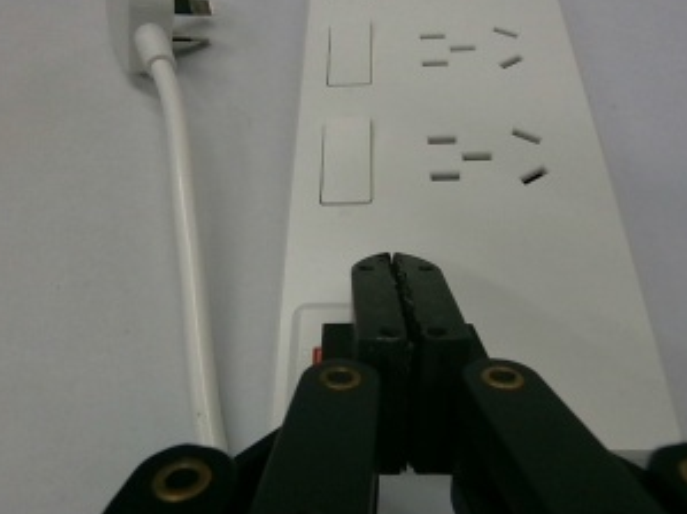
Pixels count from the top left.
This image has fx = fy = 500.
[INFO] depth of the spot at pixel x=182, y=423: 131 millimetres
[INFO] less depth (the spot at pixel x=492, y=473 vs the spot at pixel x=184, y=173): the spot at pixel x=492, y=473
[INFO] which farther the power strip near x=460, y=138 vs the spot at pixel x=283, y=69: the spot at pixel x=283, y=69
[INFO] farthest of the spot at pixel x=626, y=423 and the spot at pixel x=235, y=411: the spot at pixel x=235, y=411
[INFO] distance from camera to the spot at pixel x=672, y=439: 99 millimetres
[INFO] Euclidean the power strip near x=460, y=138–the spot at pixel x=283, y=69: 88 millimetres
